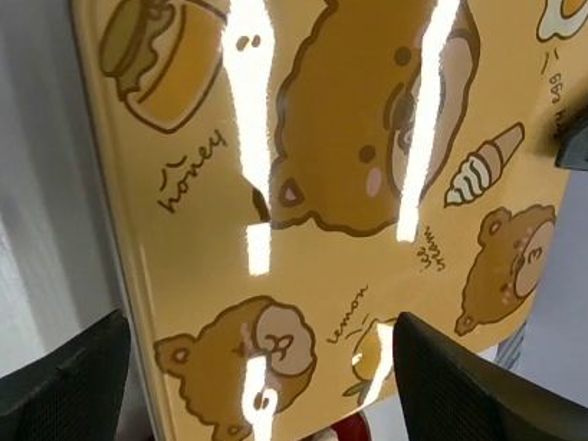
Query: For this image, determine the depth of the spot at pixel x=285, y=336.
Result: 18.8 cm
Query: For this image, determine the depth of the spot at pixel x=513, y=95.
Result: 20.2 cm
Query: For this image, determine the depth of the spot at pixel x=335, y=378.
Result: 21.1 cm
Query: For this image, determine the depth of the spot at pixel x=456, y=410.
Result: 9.7 cm
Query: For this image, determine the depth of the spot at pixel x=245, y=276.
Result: 17.0 cm
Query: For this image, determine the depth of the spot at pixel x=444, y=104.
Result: 18.8 cm
